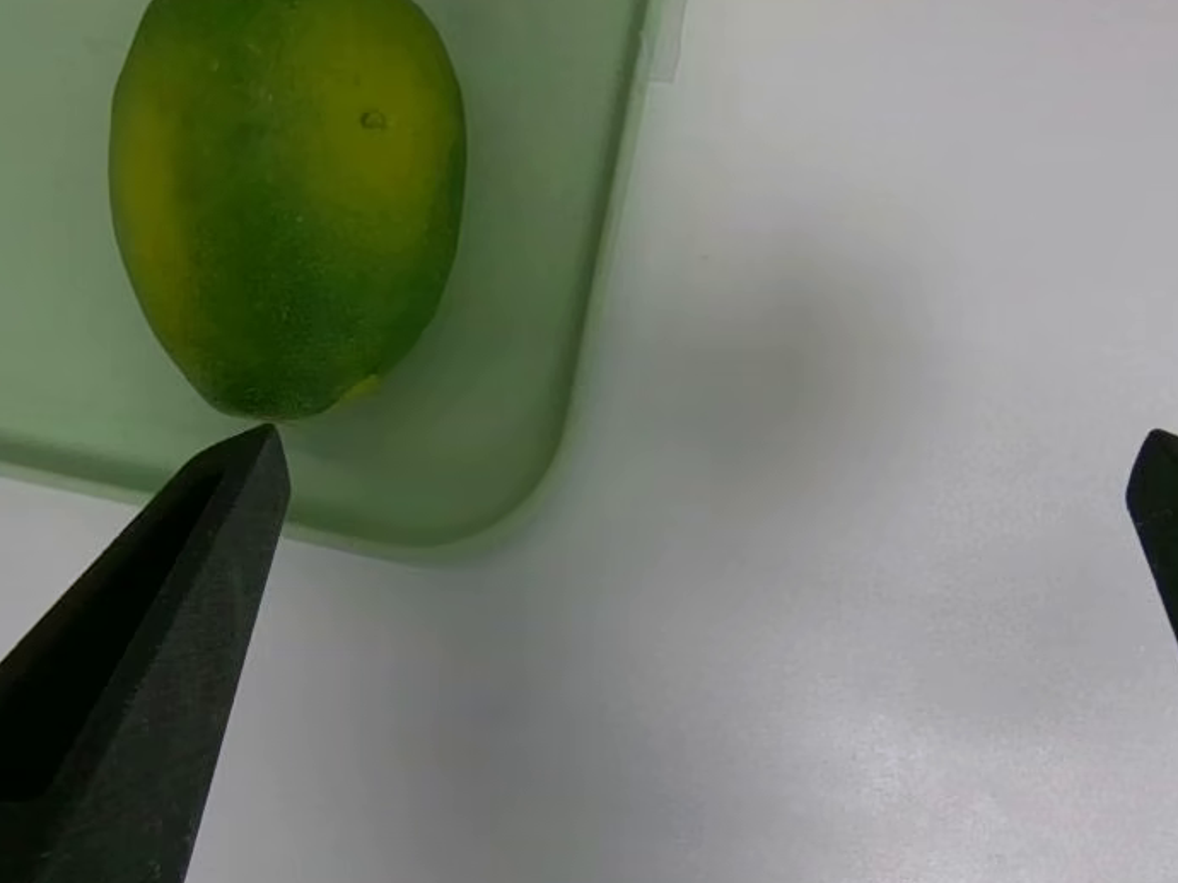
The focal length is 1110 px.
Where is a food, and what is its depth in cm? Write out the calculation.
Location: (284, 164)
Endpoints: (110, 178), (463, 178)
Size in the image = 463 − 110 = 353 px
Physical size ≈ 5.8 cm
Distance from the camera = focal length × physical size ÷ size in the image = 1110 × 5.8 ÷ 353 = 18.2 cm
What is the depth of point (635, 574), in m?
0.24
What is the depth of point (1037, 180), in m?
0.23
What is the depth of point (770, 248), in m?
0.23
